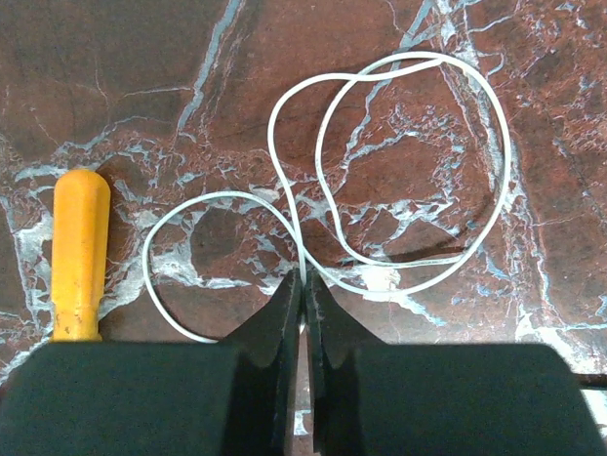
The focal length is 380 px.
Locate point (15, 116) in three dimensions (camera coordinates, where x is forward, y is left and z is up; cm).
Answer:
(14.2, 10.8, 4.2)

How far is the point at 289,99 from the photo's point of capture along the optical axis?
5.26 inches

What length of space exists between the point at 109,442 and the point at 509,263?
0.486 ft

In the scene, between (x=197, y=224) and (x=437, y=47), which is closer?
(x=437, y=47)

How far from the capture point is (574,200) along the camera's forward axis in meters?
0.136

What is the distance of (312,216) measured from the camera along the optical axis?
144 millimetres

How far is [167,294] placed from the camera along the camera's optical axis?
6.21 inches

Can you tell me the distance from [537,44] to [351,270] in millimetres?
100

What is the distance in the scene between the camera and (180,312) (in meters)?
0.159

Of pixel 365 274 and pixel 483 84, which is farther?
pixel 365 274

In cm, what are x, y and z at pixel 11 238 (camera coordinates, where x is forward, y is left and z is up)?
(15.6, 12.0, -0.4)

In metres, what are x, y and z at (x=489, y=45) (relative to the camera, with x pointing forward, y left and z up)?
(0.125, -0.061, 0.060)

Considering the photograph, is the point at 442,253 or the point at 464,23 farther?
the point at 442,253

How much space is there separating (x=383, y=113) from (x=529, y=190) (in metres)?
0.060

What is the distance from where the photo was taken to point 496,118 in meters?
0.131

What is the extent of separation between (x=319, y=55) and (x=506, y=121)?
0.069 metres

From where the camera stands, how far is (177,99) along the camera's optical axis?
136 mm

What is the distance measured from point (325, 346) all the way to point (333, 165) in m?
0.079

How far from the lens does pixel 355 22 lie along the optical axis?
0.126m

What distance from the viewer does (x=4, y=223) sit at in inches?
6.06

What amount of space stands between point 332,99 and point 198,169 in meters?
0.055
